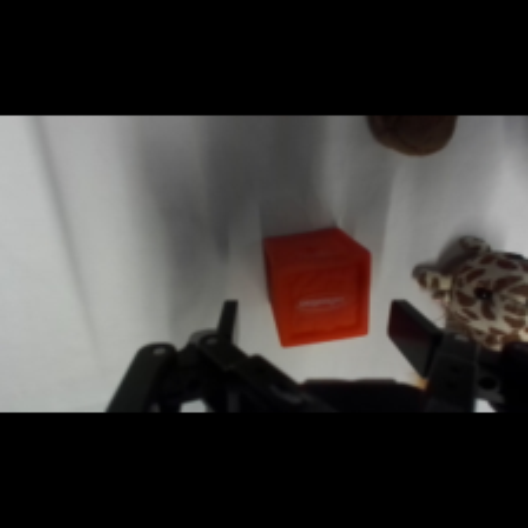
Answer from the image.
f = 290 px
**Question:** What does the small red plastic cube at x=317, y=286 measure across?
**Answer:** The true width of the small red plastic cube at x=317, y=286 is 5.5 centimetres.

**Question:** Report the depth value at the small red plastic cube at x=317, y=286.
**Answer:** In this image, the depth of the small red plastic cube at x=317, y=286 is roughly 15.8 centimetres.

